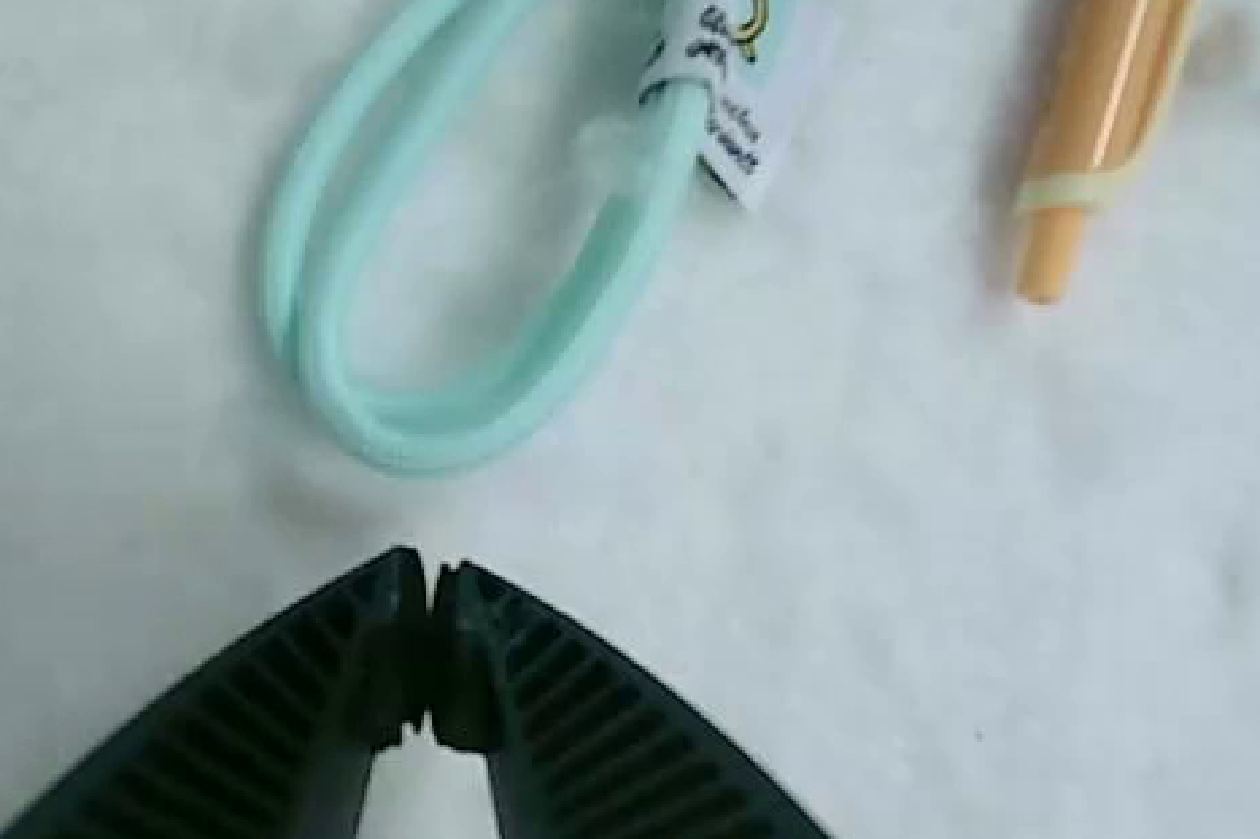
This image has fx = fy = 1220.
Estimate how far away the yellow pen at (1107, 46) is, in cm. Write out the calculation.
Real size ≈ 1.7 cm
Edges: (1057, 33), (1179, 66)
Size in the image = √((1179 − 1057)² + (66 − 33)²) = 126 px
Depth = focal length × real size / size in the image = 1220 × 1.7 / 126 = 16.5 cm
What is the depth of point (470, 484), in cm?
16.2
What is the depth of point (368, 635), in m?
0.12
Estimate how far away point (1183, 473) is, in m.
0.17
